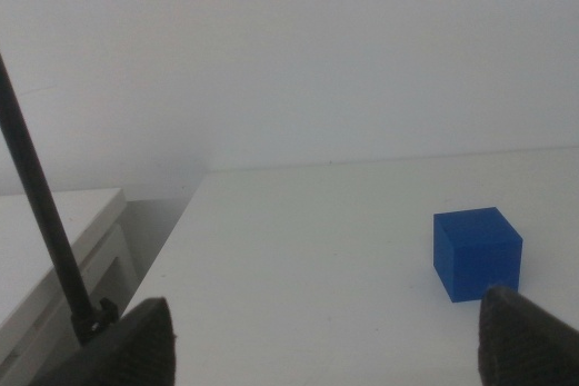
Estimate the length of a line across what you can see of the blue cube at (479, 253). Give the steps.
True size ≈ 6.9 cm
Endpoints: (434, 259), (520, 249)
Apparent size = sqrt((520 - 434)^2 + (259 - 249)^2) = 87 px
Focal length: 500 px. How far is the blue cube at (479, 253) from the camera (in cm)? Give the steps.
Distance from the camera = focal length * true size / apparent size = 500 * 6.9 / 87 = 39.7 cm
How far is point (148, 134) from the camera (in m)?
0.647
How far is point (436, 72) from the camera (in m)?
0.587
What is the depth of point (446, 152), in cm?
63.5
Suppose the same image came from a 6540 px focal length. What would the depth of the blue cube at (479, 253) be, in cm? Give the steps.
Distance from the camera = focal length * true size / apparent size = 6540 * 6.9 / 87 = 518.7 cm
